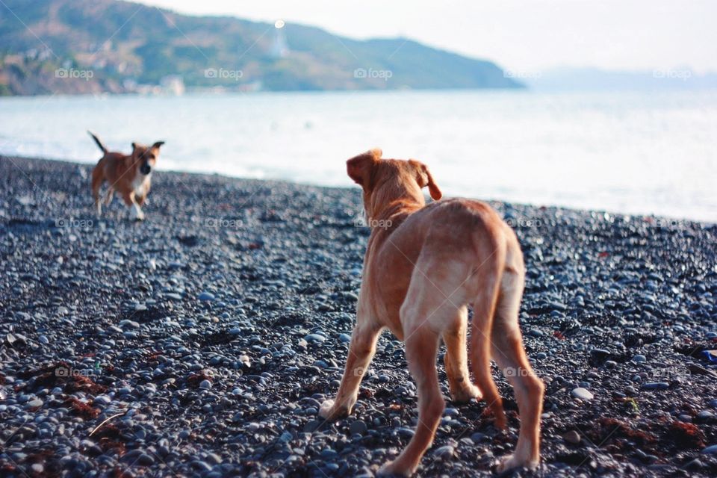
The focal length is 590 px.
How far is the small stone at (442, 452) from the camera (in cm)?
418.6
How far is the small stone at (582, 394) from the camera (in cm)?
518.4
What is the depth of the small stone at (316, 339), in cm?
648.0
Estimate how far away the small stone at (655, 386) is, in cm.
531.6
